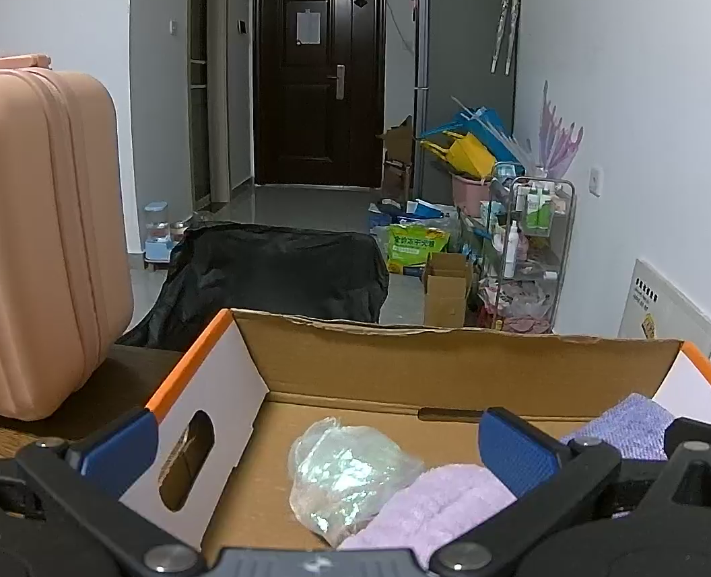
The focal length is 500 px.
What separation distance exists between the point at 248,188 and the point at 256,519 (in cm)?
445.5

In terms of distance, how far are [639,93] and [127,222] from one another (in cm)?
243.1

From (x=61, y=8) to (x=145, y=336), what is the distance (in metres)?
2.15

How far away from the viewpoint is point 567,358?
1.025 ft

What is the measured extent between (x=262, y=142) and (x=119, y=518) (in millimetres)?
4692

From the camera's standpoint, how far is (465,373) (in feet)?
1.07

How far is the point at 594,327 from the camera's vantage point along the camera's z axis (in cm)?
148.8

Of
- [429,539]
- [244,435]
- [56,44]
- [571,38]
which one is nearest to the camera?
[429,539]

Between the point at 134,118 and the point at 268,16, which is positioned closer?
the point at 134,118

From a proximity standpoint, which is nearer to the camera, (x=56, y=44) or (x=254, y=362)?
(x=254, y=362)

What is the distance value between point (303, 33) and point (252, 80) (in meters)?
0.64

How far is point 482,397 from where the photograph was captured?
33.1 cm

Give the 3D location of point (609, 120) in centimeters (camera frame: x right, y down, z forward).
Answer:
(81.7, -53.1, 139.5)

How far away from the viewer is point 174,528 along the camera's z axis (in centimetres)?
20.3

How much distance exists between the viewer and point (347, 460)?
0.722ft

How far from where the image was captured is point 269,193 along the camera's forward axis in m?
4.31

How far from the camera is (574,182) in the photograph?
1707mm

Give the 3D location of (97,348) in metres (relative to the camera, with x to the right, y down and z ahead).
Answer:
(-0.181, 0.043, 0.321)

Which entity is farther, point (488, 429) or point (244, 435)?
point (244, 435)

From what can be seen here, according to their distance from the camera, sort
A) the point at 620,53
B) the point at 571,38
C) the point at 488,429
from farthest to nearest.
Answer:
the point at 571,38 > the point at 620,53 > the point at 488,429

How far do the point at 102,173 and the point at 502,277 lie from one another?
5.574ft

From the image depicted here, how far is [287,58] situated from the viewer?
414.7 centimetres

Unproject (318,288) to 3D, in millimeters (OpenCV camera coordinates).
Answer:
(-77, -1, 1062)
